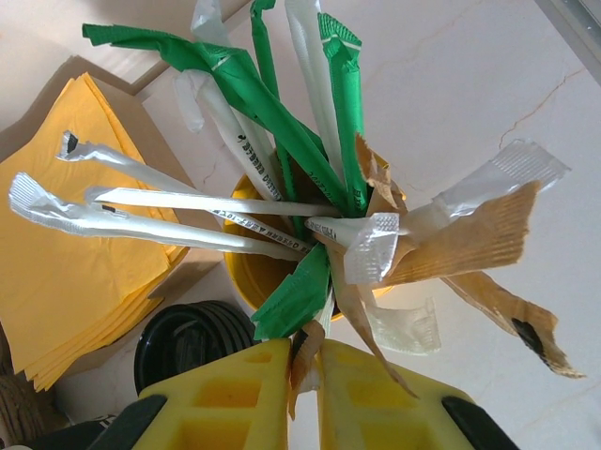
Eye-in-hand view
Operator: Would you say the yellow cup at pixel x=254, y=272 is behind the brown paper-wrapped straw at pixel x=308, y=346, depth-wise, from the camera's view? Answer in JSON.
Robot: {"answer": true}
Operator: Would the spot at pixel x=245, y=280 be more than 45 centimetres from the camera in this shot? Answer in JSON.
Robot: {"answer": false}
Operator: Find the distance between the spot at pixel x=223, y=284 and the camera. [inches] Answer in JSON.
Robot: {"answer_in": 13.1}
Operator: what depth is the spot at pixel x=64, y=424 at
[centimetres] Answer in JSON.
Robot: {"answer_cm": 37.7}
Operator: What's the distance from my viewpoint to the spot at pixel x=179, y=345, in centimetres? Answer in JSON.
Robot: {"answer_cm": 28.9}
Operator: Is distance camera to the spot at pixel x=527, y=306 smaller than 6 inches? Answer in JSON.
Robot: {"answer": true}
